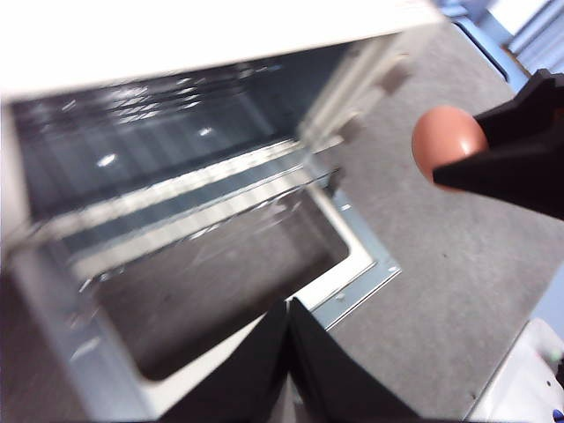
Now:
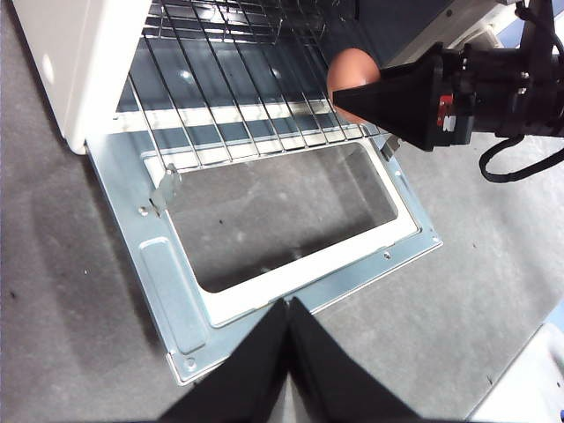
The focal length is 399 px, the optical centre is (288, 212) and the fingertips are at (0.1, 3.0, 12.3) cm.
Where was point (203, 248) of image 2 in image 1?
[150, 332]
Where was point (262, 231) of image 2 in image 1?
[212, 297]
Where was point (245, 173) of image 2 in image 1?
[190, 242]
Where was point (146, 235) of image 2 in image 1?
[77, 344]
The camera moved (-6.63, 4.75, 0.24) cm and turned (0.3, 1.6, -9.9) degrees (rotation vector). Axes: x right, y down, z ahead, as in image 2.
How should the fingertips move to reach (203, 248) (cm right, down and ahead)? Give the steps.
Same point in image 1: (150, 332)
Lens distortion: small
Without the rotation = (150, 332) rotated by (-0.3, -1.6, 9.9) degrees = (118, 309)
Disparity in x = 118 - 203 = -85 px
Pixels from centre = 118 - 288 = -170 px
Depth = (focal length * move right - pixels from centre * move ahead) / disparity = (399 * (-6.63) - (-170) * 0.24) / (-85) = (-2645.37 - (-40.8)) / (-85) = -2604.57 / (-85) = 30.6 cm
Right of the camera = (x - centre x) * depth / focal length = (203 - 288) * 30.6 / 399 = -6.5 cm
Down from the camera = (y - centre y) * depth / focal length = (248 - 212) * 30.6 / 399 = 2.8 cm
From the fingertips = (right, down, depth) - fingertips = (-6.5, 2.8, 30.6) - (0.1, 3.0, 12.3) = (-6.6, -0.2, 18.3) cm
Would closing now pinch that exact spot? no
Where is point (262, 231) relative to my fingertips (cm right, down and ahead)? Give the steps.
Same point in image 1: (212, 297)
Lens distortion: small
Without the rotation = (212, 297) rotated by (-0.3, -1.6, 9.9) degrees = (187, 284)
Disparity in x = 187 - 262 = -75 px
Pixels from centre = 187 - 288 = -101 px
Depth = (focal length * move right - pixels from centre * move ahead) / disparity = (399 * (-6.63) - (-101) * 0.24) / (-75) = (-2645.37 - (-24.24)) / (-75) = -2621.13 / (-75) = 34.9 cm
Right of the camera = (x - centre x) * depth / focal length = (262 - 288) * 34.9 / 399 = -2.3 cm
Down from the camera = (y - centre y) * depth / focal length = (231 - 212) * 34.9 / 399 = 1.7 cm
From the fingertips = (right, down, depth) - fingertips = (-2.3, 1.7, 34.9) - (0.1, 3.0, 12.3) = (-2.4, -1.3, 22.6) cm
Would closing now pinch that exact spot? no
